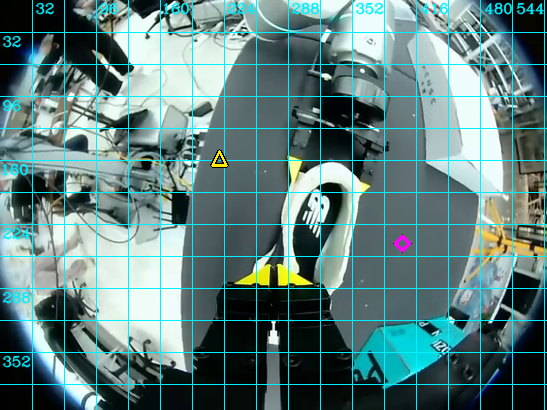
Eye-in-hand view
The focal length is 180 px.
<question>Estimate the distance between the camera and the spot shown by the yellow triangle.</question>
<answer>The camera sees the spot shown by the yellow triangle at a depth of 11.0 in.</answer>
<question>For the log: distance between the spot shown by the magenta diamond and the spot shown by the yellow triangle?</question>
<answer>The actual distance between the spot shown by the magenta diamond and the spot shown by the yellow triangle is close to 14.2 in.</answer>
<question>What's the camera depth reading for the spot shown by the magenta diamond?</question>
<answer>Along the camera's viewing axis, the spot shown by the magenta diamond is 10.6 in out.</answer>
